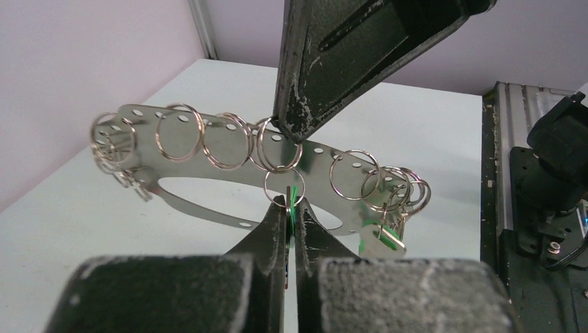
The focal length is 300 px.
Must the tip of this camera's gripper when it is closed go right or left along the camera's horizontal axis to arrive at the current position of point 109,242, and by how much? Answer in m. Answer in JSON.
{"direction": "left", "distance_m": 0.269}

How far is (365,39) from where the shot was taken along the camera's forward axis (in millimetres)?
114

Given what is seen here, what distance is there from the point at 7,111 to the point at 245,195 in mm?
401

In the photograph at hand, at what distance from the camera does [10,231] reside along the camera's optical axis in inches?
17.97

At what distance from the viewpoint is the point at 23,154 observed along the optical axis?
500 mm

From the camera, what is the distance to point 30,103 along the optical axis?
19.39 inches

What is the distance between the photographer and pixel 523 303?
1.065 feet

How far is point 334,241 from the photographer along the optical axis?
0.091 m

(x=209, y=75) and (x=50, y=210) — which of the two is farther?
(x=209, y=75)

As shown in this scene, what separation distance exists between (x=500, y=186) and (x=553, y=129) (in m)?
0.136

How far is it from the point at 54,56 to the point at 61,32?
0.141 ft

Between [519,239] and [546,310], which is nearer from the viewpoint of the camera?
[546,310]

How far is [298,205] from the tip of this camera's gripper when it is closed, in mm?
20

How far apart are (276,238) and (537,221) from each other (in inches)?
16.91

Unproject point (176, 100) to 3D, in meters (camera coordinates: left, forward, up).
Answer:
(0.273, 0.678, 0.150)

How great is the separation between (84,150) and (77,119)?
0.200ft

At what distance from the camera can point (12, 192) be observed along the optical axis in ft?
1.633

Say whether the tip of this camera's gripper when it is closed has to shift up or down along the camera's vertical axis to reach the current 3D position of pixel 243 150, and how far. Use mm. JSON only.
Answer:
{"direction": "up", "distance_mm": 26}

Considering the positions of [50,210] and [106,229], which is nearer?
[106,229]

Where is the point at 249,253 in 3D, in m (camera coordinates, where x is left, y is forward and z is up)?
(0.013, 0.080, -0.023)

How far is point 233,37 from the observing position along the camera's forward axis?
2.652ft

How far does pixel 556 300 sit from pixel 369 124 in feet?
1.181

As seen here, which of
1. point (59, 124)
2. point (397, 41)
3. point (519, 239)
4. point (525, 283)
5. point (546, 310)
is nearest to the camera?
point (397, 41)

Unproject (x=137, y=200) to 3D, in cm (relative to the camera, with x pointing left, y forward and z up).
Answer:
(25.6, 48.0, -5.4)

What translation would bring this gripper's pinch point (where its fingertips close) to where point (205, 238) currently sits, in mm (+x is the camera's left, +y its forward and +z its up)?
(126, 271, -83)

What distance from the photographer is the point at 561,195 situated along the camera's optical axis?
0.364m

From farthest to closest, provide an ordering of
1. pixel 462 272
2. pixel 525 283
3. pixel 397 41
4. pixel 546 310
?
1. pixel 525 283
2. pixel 546 310
3. pixel 397 41
4. pixel 462 272
